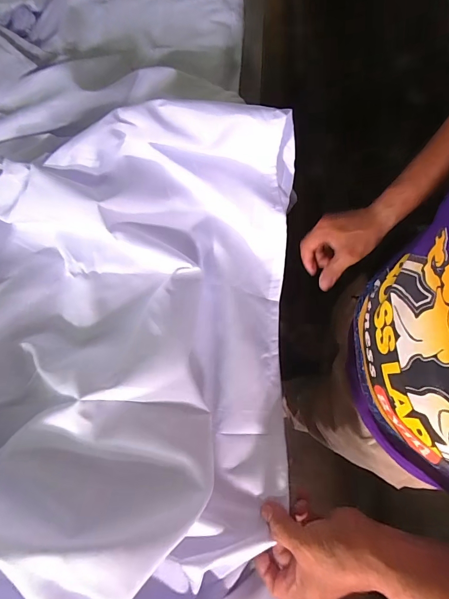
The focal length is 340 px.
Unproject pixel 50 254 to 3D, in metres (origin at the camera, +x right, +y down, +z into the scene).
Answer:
(-0.269, -0.077, 0.563)

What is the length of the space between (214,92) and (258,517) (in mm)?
643

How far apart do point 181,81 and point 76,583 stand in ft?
2.208

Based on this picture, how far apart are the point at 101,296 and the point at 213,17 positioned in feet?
1.971

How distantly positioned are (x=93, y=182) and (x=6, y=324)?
0.227 meters

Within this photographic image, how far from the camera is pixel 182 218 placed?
50.8 cm

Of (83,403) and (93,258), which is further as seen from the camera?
(93,258)

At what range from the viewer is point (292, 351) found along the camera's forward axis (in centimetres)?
124.7

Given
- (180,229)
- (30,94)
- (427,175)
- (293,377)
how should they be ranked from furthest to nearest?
(293,377) → (30,94) → (180,229) → (427,175)

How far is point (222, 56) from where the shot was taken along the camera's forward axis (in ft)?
2.031

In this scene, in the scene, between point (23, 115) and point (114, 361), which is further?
point (23, 115)

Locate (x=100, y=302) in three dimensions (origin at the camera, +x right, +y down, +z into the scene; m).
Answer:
(-0.167, -0.001, 0.499)

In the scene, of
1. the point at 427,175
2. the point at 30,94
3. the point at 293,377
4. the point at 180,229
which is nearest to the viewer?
the point at 427,175

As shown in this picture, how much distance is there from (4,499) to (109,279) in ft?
0.843

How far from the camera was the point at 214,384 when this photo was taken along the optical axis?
0.461m

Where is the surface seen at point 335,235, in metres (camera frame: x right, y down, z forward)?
(0.158, -0.093, 0.464)

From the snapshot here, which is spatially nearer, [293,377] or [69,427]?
[69,427]

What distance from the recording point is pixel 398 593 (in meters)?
0.349

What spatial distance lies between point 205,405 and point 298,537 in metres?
0.167

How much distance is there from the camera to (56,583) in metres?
0.345

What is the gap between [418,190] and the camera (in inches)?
16.27

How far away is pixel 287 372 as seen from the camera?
1.239 metres

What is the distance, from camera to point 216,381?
0.462m
